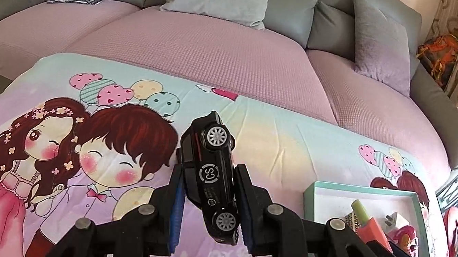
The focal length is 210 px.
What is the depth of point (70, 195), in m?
0.204
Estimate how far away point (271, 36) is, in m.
0.732
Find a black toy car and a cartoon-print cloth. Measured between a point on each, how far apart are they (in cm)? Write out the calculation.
Black toy car: pixel (212, 176), depth ≈ 10.1 cm
Cartoon-print cloth: pixel (38, 155), depth ≈ 22.0 cm
Offset in the image plane ≈ 24.2 cm
Depth offset = 22.0 - 10.1 = 11.9 cm
Total distance = sqrt(offset in the image plane^2 + depth offset^2) = sqrt(24.2^2 + 11.9^2) = 27.0 cm
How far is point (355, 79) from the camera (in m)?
0.619
